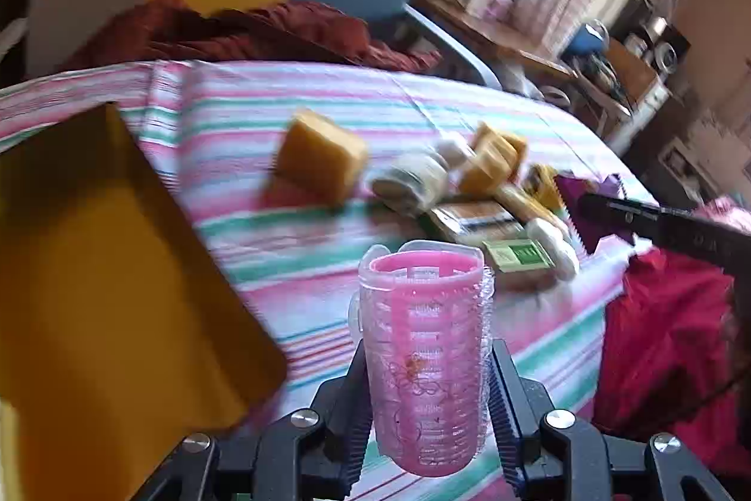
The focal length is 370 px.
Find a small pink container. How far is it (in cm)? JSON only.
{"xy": [424, 320], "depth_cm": 8.4}
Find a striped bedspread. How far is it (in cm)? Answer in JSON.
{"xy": [209, 124], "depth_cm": 29.7}
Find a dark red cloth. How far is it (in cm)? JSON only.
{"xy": [159, 27], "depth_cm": 37.9}
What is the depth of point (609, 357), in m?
0.31
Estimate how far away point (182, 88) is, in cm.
32.2
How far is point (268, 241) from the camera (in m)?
0.25
